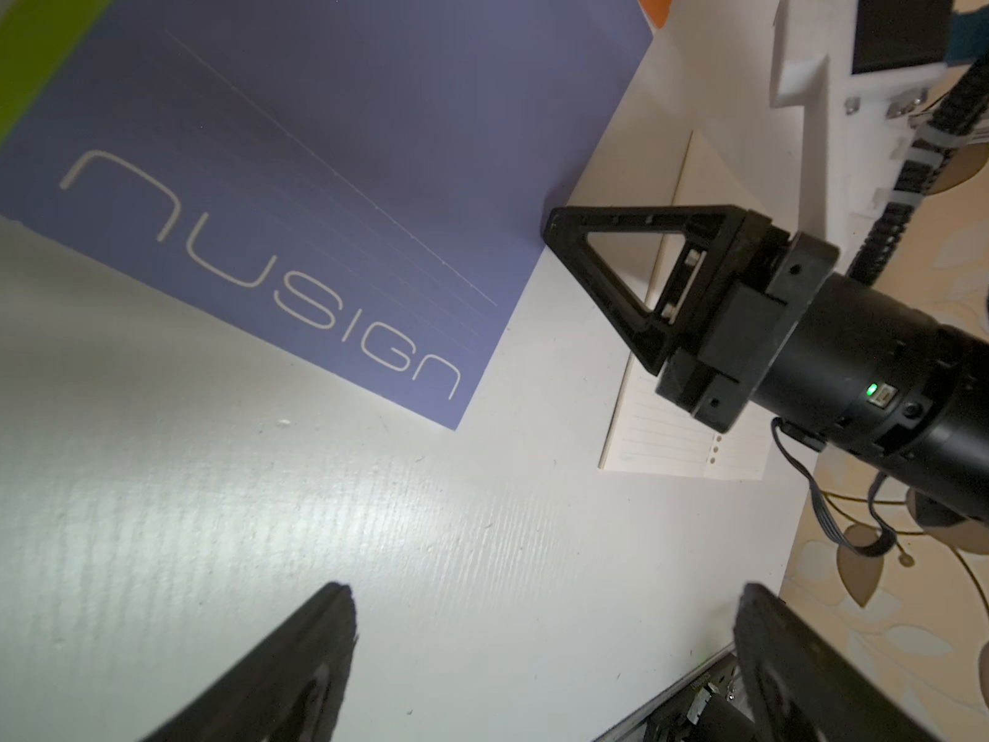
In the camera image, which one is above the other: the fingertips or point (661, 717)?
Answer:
In the camera image, the fingertips are above point (661, 717).
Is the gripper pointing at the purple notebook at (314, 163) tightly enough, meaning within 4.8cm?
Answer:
No
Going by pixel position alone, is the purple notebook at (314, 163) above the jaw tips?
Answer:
Yes.
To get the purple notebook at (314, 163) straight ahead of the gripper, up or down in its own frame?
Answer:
It's up.
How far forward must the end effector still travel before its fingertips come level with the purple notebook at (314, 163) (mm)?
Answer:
83mm more.
